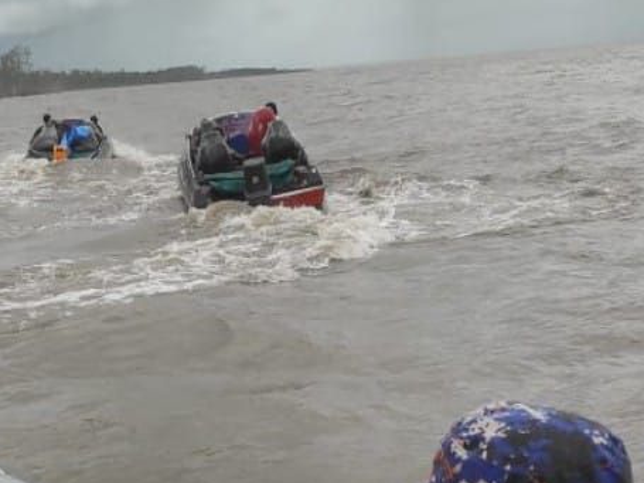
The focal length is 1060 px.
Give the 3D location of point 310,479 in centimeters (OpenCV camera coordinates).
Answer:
(-6, 129, 564)

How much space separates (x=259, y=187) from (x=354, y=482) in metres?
8.35

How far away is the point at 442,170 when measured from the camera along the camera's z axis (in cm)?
1837

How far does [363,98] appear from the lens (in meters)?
45.9

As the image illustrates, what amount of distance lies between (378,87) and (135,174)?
37.6 m

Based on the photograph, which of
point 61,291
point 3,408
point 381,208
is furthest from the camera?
point 381,208

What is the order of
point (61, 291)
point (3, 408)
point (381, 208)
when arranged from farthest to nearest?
point (381, 208), point (61, 291), point (3, 408)

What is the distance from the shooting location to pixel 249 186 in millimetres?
13627

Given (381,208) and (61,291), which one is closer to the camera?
(61,291)

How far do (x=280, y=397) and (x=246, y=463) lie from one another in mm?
1100

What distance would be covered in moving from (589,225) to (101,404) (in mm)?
7181

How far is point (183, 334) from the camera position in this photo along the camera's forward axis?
858 cm

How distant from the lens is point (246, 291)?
999 cm

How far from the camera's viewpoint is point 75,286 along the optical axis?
35.3ft

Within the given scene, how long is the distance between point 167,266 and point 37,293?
154 centimetres

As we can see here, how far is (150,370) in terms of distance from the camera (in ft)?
25.3

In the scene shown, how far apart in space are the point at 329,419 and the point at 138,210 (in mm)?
10366

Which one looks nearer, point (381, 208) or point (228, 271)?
point (228, 271)

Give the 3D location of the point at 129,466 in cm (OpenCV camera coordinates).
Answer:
(-110, 129, 591)

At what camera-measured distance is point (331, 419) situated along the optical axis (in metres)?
6.48

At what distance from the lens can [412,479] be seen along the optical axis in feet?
18.1

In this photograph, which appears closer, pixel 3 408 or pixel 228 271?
pixel 3 408

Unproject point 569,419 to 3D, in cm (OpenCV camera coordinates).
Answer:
(27, 20, 117)
